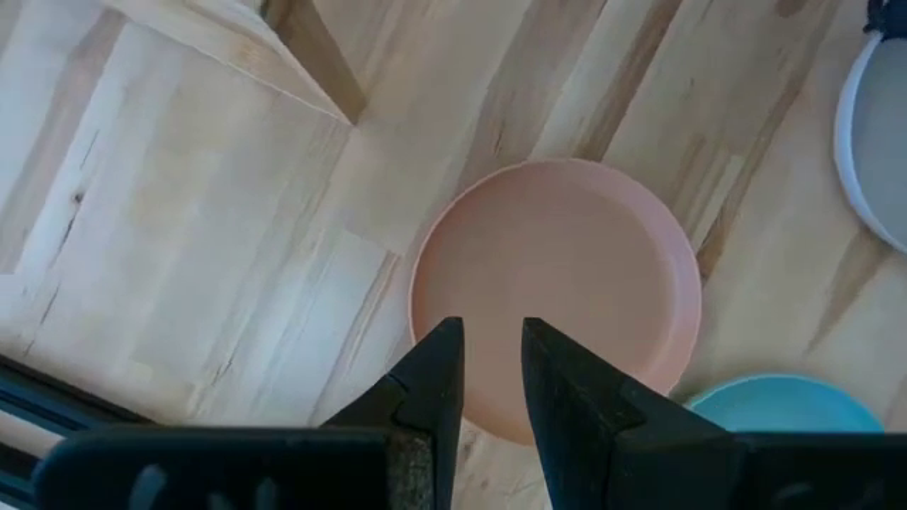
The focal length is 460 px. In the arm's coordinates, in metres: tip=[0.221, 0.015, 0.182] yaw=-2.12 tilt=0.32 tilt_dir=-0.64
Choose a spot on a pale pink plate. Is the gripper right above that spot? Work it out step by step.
Pale pink plate: pixel (556, 245)
Where the gripper would land: (464, 278)
Error right in the picture ≈ 0.061 m
Error up in the picture ≈ 0.022 m
Picture right, in the arm's axes = (cos(yaw), sin(yaw)) = (cos(-2.12), sin(-2.12)) = (-0.522, -0.853)
Picture up, in the arm's axes = (-sin(yaw), cos(yaw)) = (0.853, -0.522)
Move = error right × picture right + error up × picture up = 0.061 × (-0.522, -0.853) + 0.022 × (0.853, -0.522) = (-0.013, -0.064) m
Target = tip + move = (0.221, 0.015) + (-0.013, -0.064) = (0.208, -0.049) m
Distance to move = √((-0.013)² + (-0.064)²) = 0.065 m
Lined up (within 0.02 m)? 0.065 ≥ 0.02, so no
